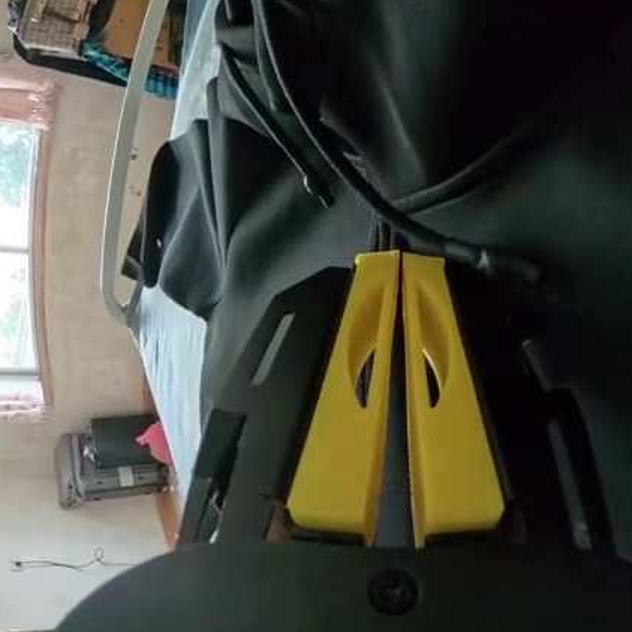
Prompt: Check which of the spot at (626,219) and the spot at (259,207) is farther from the camera.
Response: spot at (259,207)

Prompt: Check which of the spot at (496,210) and the spot at (601,180) is farther from the camera.
Response: spot at (496,210)

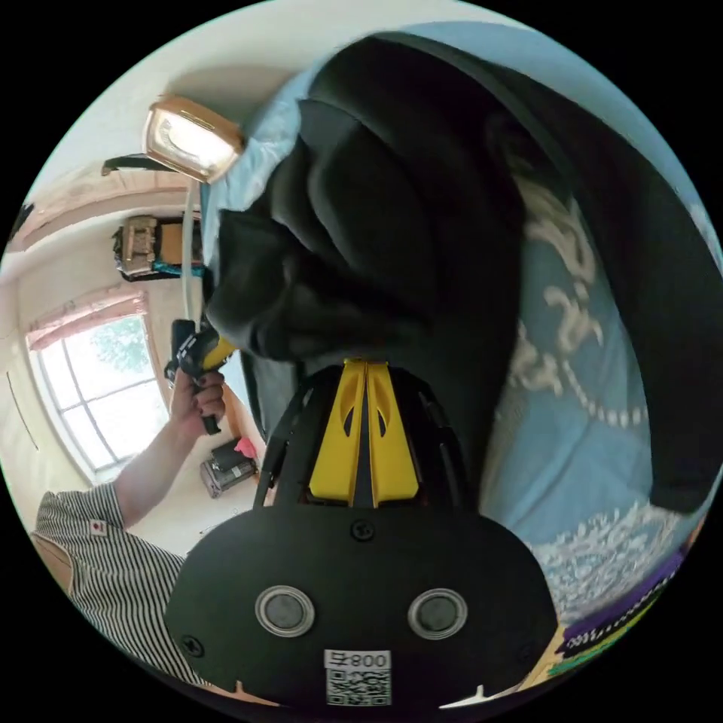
Prompt: Check which of the spot at (438,515) and the spot at (507,319) is farther from the camera.
Response: spot at (507,319)

Prompt: Check which of the spot at (540,475) and the spot at (523,257) is farther from the camera.
Response: spot at (540,475)

